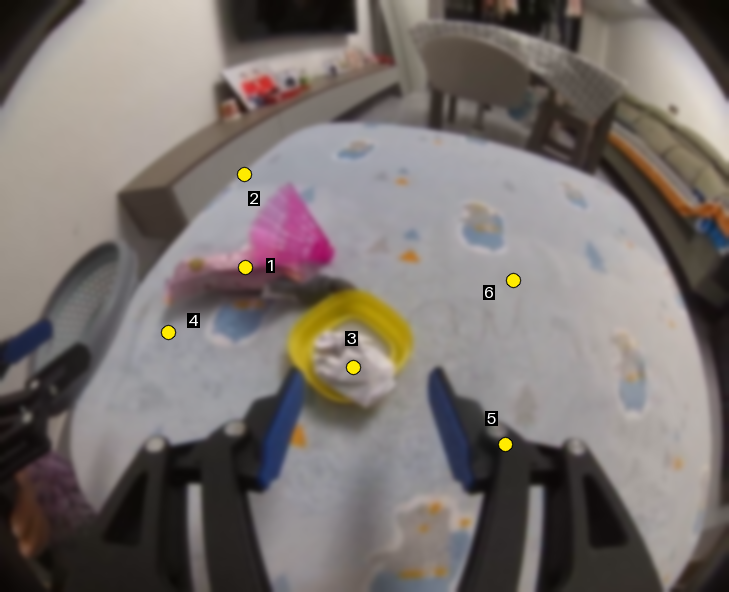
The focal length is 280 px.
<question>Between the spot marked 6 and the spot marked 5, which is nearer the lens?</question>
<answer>The spot marked 5.</answer>
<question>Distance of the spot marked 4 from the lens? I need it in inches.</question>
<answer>About 8.0 inches.</answer>
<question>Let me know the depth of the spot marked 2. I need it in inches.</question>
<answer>About 14.1 inches.</answer>
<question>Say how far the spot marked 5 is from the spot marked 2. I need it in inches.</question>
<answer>About 17.3 inches.</answer>
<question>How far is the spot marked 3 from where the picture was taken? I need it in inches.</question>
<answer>About 6.0 inches.</answer>
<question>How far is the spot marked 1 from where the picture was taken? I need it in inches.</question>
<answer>About 8.0 inches.</answer>
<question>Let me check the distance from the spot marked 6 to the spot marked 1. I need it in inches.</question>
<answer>About 9.0 inches.</answer>
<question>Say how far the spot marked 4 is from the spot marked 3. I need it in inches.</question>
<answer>About 7.0 inches.</answer>
